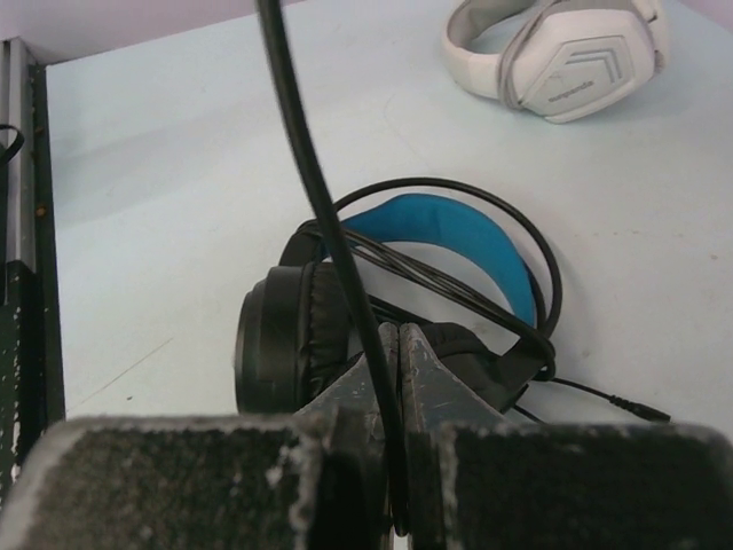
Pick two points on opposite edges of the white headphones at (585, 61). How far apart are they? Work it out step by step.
Real size ~ 19.0 cm
Opposite edges: (447, 61), (667, 61)
Size in the image = 667 - 447 = 220 px
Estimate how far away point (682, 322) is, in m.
0.334
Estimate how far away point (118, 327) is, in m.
0.348
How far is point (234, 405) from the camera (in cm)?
31.1
